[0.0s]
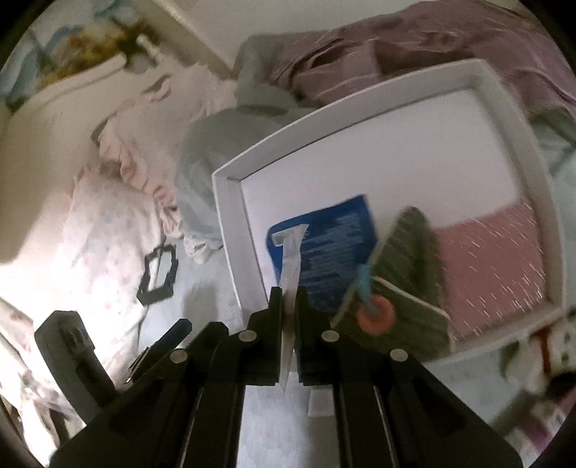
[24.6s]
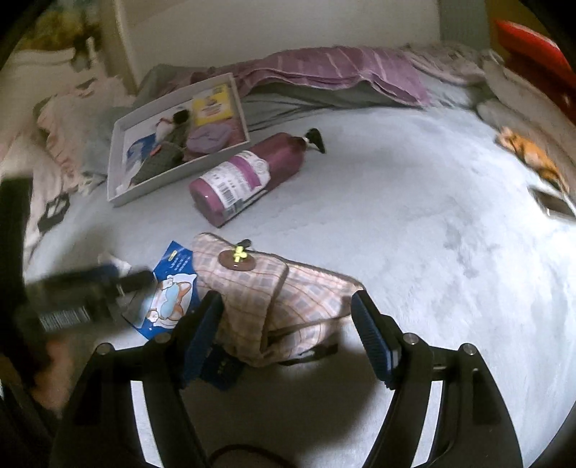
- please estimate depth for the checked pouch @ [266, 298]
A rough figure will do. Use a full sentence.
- The camera is separated from the checked pouch @ [266, 298] by 115 mm.
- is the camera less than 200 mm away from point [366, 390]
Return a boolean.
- true
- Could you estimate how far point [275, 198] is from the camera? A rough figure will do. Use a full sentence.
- The scene depth at point [275, 198] is 245 mm.
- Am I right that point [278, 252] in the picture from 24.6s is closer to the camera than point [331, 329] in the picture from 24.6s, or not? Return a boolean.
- false
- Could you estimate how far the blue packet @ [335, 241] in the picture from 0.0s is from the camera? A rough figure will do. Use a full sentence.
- The blue packet @ [335, 241] in the picture from 0.0s has a depth from the camera of 173 mm.
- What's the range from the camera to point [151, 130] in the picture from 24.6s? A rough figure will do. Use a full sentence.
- Point [151, 130] in the picture from 24.6s lies at roughly 345 mm from the camera.
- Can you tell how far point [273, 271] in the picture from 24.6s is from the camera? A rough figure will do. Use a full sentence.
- The range from the camera to point [273, 271] in the picture from 24.6s is 124 mm.
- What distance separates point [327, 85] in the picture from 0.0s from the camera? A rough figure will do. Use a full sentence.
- Along the camera's viewing axis, point [327, 85] in the picture from 0.0s is 260 mm out.
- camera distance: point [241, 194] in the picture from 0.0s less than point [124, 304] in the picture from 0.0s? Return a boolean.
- true
